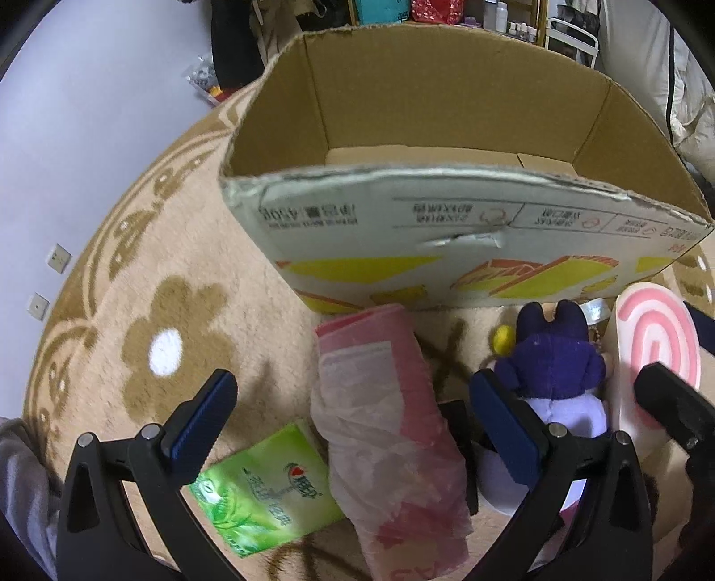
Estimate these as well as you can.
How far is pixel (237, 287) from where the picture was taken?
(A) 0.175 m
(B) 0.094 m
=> A
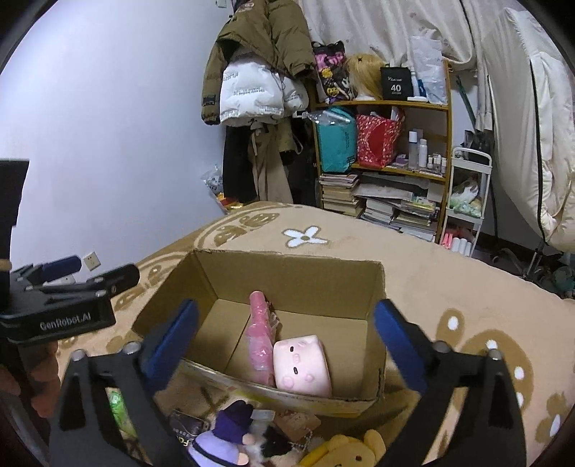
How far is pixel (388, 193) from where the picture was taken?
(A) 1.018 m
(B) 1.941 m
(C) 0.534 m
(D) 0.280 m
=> A
